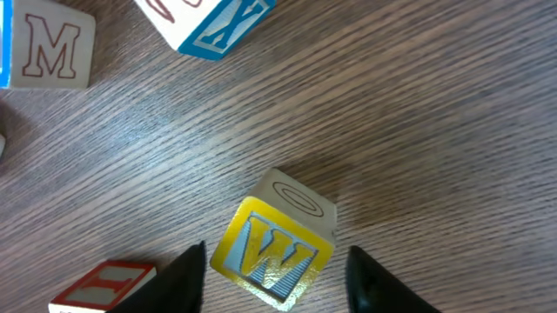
Operator: After mirroring the image horizontally, which of the two has the smaller x coordinate, the picture cube at (273, 252) or the red-edged cube at (117, 277)?
Robot: The picture cube.
Operator: If a crop box centered on the picture cube at (273, 252) were slid until it was centered on the red-edged cube at (117, 277), would it slide left or right?
Robot: Left.
Operator: Sorting items by how far they are from the camera, closest first, does the picture cube at (273, 252) come after the red-edged cube at (117, 277)?
Robot: No.
